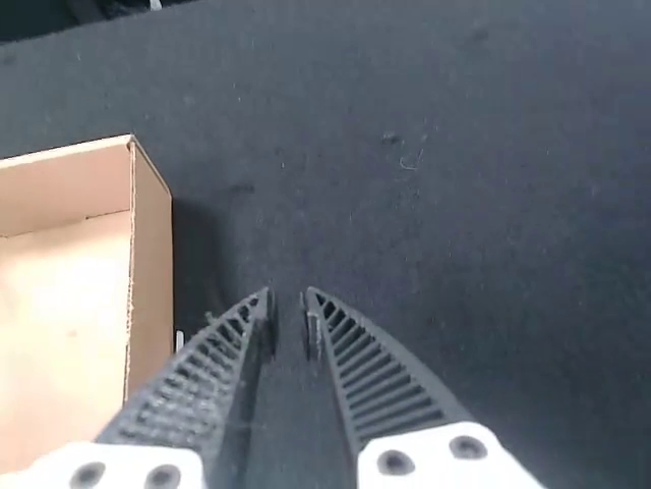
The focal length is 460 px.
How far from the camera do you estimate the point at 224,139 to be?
0.29 metres

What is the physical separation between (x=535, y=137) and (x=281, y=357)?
0.18 metres

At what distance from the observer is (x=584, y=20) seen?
0.956 feet

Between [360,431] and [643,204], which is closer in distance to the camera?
[360,431]

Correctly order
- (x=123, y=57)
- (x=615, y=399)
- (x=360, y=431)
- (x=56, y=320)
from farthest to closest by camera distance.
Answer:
(x=123, y=57), (x=56, y=320), (x=615, y=399), (x=360, y=431)

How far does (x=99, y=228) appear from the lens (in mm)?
272

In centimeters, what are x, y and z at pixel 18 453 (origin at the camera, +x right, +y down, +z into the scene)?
(-14.3, 10.2, 21.9)

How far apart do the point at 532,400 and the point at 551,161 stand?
0.12 m

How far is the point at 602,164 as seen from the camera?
24.2cm

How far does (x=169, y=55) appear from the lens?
329 mm

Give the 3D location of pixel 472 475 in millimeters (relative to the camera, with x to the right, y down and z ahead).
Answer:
(24, 37, 72)

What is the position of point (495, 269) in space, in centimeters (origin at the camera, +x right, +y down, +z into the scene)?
(8.6, 1.4, 22.4)

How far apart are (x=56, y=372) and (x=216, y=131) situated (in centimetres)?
16.2

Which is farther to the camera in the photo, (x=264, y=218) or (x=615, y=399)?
(x=264, y=218)

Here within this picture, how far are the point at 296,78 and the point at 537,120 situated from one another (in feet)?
0.49

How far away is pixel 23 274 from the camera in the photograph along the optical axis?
0.875 ft

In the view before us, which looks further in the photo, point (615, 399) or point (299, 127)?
point (299, 127)

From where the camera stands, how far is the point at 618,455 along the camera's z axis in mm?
180

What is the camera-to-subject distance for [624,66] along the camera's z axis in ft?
0.88

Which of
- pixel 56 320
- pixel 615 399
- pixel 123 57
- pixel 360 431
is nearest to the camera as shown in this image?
pixel 360 431

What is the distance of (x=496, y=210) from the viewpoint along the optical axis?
237 millimetres

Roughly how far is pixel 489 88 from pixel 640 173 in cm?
9.3

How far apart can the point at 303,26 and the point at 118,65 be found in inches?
5.32
